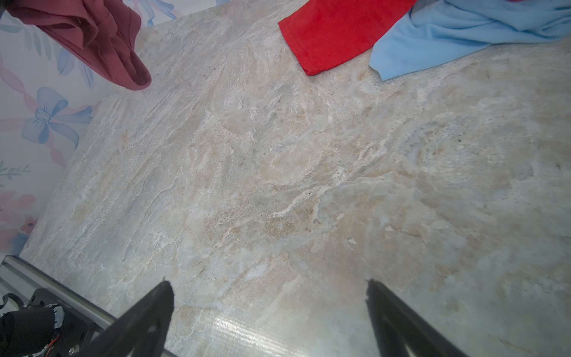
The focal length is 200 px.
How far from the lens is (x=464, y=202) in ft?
0.699

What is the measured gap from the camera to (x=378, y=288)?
0.086m

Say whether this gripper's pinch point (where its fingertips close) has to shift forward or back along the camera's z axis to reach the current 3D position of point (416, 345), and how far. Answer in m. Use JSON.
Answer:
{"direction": "back", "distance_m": 0.031}

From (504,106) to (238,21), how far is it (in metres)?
0.521

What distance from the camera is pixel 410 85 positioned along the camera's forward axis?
0.279 meters

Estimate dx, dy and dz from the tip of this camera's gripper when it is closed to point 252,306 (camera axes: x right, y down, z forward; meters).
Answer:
(-0.026, 0.103, 0.160)

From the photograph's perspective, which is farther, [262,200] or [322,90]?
[322,90]

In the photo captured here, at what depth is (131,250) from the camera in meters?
0.361

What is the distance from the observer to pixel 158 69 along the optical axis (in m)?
0.557

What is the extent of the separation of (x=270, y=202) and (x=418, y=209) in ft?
0.599

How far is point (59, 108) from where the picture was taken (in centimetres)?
57.2

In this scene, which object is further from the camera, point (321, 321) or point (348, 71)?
point (348, 71)

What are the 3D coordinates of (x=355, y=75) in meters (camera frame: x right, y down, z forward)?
(0.131, -0.151, 0.317)

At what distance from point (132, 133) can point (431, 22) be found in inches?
24.14

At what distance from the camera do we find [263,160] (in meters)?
0.325

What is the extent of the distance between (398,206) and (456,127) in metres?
0.115

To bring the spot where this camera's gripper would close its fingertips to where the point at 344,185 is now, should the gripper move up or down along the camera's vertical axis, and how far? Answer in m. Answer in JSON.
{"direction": "up", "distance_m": 0.040}

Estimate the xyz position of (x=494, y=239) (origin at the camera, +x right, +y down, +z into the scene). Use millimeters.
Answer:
(216, 56, 195)

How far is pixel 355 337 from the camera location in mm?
207

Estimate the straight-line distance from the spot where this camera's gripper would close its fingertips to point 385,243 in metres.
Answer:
0.185

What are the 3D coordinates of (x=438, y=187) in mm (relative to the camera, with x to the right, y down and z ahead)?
(187, 11, 226)

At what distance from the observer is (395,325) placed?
0.073 metres

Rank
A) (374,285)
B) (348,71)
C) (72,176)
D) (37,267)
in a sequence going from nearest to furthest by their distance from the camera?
(374,285) < (348,71) < (37,267) < (72,176)

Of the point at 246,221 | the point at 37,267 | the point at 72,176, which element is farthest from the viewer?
the point at 72,176

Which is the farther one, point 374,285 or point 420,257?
point 420,257

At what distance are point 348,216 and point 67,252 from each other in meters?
0.571

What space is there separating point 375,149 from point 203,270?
291 mm
